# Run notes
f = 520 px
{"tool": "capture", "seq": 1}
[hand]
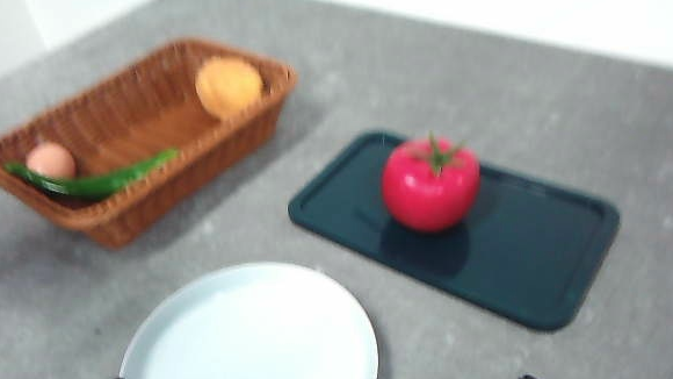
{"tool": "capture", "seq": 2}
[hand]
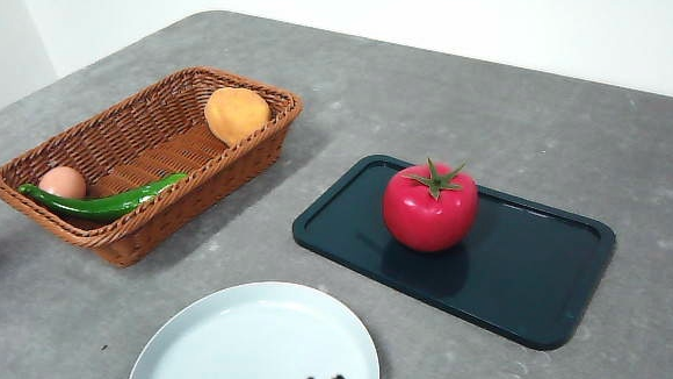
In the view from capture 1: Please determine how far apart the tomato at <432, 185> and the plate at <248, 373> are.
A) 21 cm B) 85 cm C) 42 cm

A) 21 cm

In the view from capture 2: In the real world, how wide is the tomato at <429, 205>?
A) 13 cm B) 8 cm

B) 8 cm

